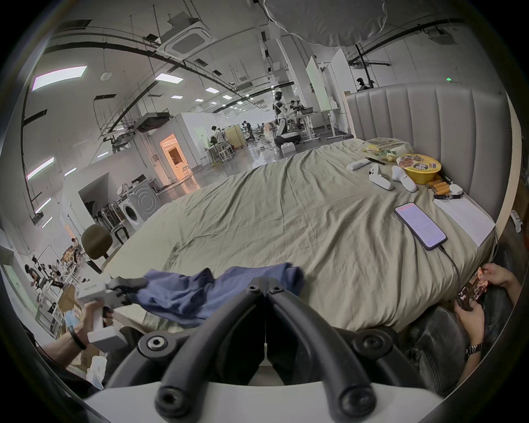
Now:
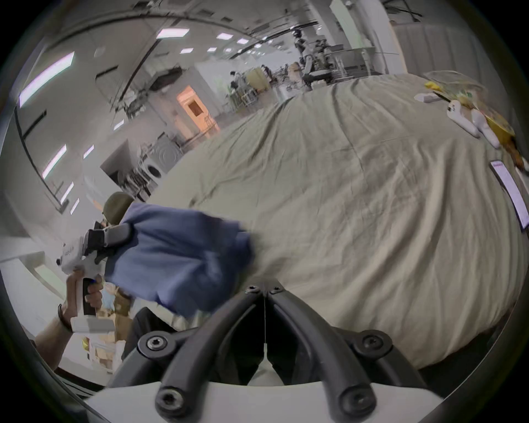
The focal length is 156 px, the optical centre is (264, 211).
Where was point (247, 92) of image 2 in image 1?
[224, 149]
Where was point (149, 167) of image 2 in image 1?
[126, 207]
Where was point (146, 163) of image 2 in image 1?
[125, 203]
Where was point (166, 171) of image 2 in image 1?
[143, 216]
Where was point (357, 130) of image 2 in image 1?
[290, 203]
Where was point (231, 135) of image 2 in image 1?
[206, 197]
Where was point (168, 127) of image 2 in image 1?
[147, 170]
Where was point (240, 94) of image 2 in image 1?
[218, 149]
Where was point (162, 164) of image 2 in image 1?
[140, 208]
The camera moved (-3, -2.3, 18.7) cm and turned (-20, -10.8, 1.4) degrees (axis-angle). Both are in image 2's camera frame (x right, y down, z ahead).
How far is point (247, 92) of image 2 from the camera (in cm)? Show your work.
In image 1: (224, 149)
Lens distortion: too large to triangulate
Estimated depth ≈ 470.9 cm
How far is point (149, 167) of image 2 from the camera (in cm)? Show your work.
In image 1: (126, 207)
Lens distortion: too large to triangulate
Estimated depth ≈ 224.9 cm
